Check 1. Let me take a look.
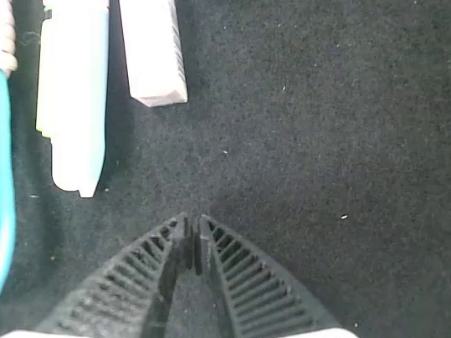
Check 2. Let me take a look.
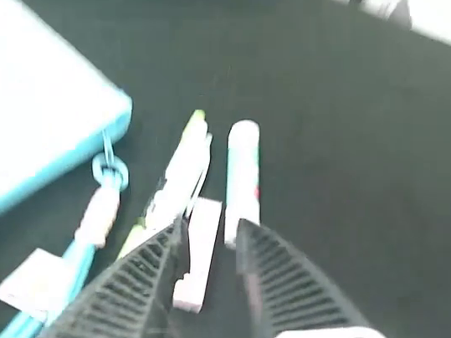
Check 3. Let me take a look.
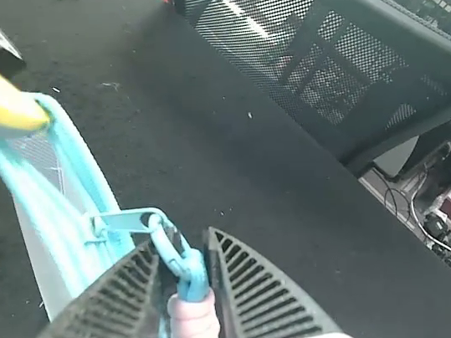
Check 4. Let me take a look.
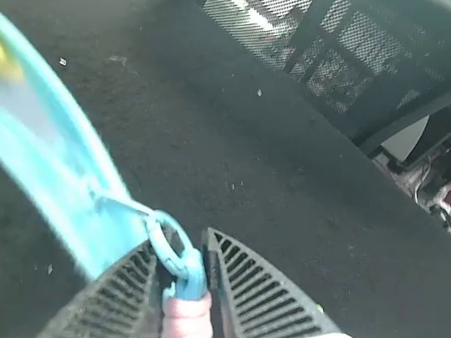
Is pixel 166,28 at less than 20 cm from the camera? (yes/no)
no

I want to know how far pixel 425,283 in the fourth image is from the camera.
40.5 cm

